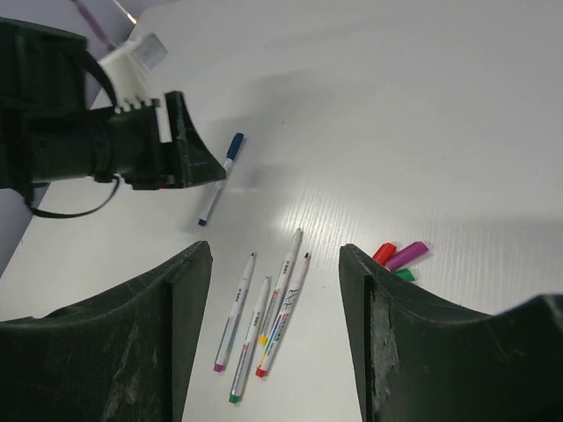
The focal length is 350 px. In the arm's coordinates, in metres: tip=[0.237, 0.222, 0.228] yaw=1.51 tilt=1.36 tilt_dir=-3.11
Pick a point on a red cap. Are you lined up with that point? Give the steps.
Red cap: at (383, 253)
Where the gripper would land if it went straight down: (380, 319)
Error right in the picture ~ 0.010 m
Error up in the picture ~ 0.061 m
Picture right, in the arm's axes = (cos(yaw), sin(yaw)) = (cos(1.51), sin(1.51)) = (0.061, 0.998)
Picture up, in the arm's axes = (-sin(yaw), cos(yaw)) = (-0.998, 0.061)
Move = error right * picture right + error up * picture up = 0.010 * (0.061, 0.998) + 0.061 * (-0.998, 0.061) = (-0.060, 0.014) m
Target = tip + move = (0.237, 0.222) + (-0.060, 0.014) = (0.177, 0.236) m
Distance to move = sqrt((-0.060)**2 + 0.014**2) = 0.062 m
Lined up (within 0.02 m)? 0.062 >= 0.02, so no
